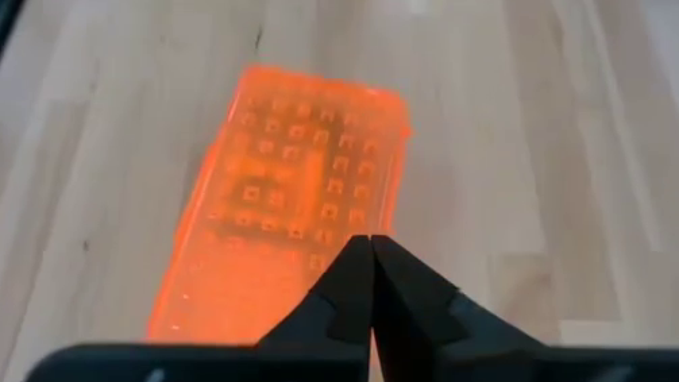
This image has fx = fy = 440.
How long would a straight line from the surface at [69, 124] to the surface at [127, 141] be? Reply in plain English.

Straight-line distance, the surface at [69, 124] to the surface at [127, 141]: 5.2 centimeters.

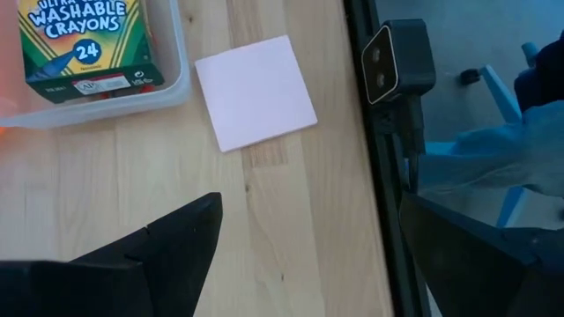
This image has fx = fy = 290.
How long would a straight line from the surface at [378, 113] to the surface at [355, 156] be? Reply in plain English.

Straight-line distance, the surface at [378, 113] to the surface at [355, 156]: 3.7 centimeters.

